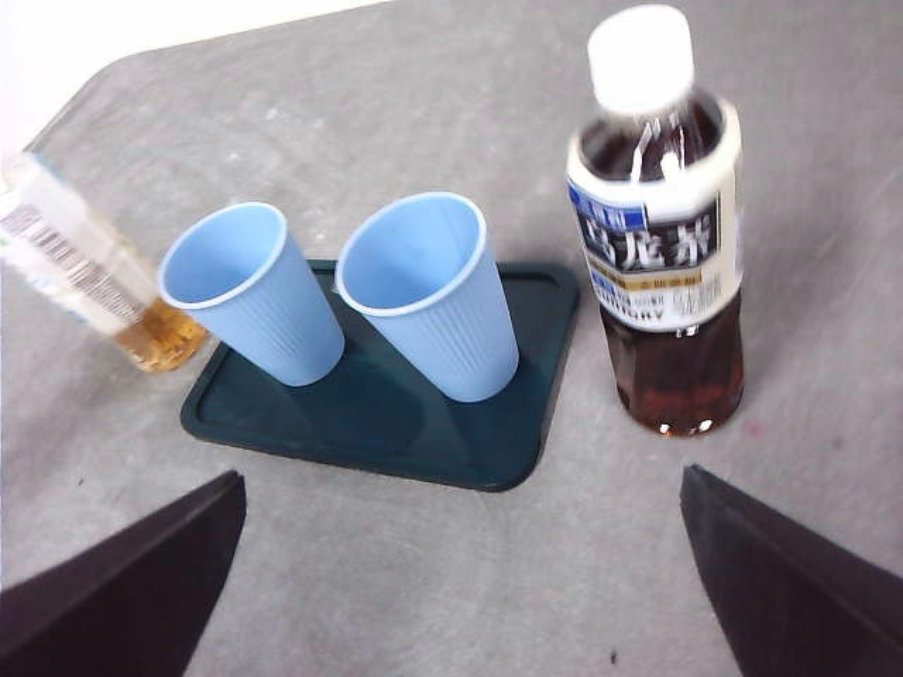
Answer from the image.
Relative to the fingertips, the closer of the tray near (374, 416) and the cap is the cap.
Measured left/right from the fingertips, the bottle near (653, 162) sits 6.2 cm to the right.
For the arm to point straight at the bottle near (653, 162), its up/down shift in the gripper's own frame is 5.0 cm up.
